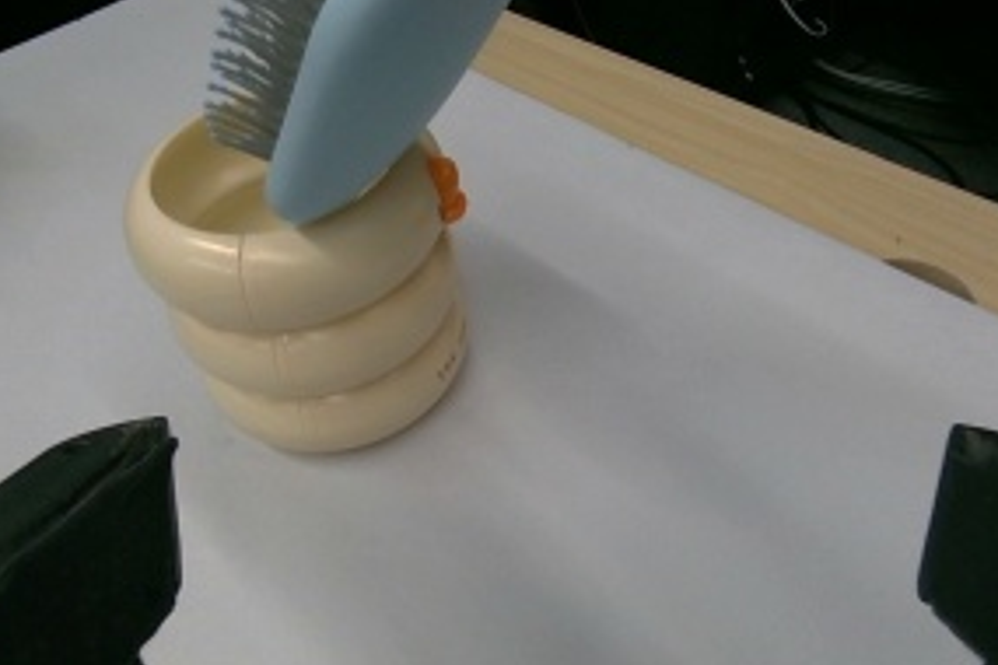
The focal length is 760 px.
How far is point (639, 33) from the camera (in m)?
1.38
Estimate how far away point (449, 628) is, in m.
0.24
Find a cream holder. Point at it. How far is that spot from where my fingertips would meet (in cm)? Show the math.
Where the fingertips would meet: at (531, 429), depth ≈ 11.2 cm
Cream holder: at (316, 306), depth ≈ 22.2 cm
Ahead = object depth - fingertip depth = 22.2 - 11.2 = 11.0 cm
Right of the fingertips ≈ -5.4 cm
Down from the fingertips ≈ -2.9 cm
Total distance = sqrt(ahead^2 + right^2 + down^2) = sqrt(11.0^2 + (-5.4)^2 + (-2.9)^2) = 12.6 cm
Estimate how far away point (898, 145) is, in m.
1.46
